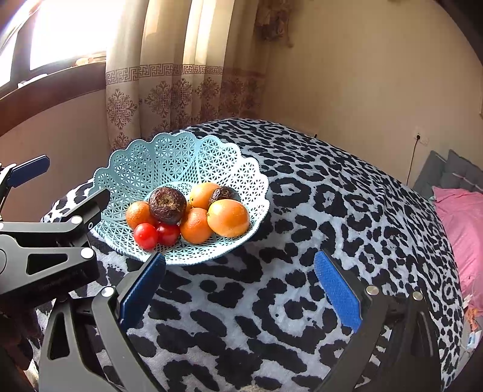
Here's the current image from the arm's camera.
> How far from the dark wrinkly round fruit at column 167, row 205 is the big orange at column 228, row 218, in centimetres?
6.5 centimetres
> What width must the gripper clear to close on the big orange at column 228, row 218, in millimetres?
42 millimetres
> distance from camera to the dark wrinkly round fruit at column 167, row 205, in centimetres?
18.1 centimetres
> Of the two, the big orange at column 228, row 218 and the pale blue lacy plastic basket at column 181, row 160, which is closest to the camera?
the big orange
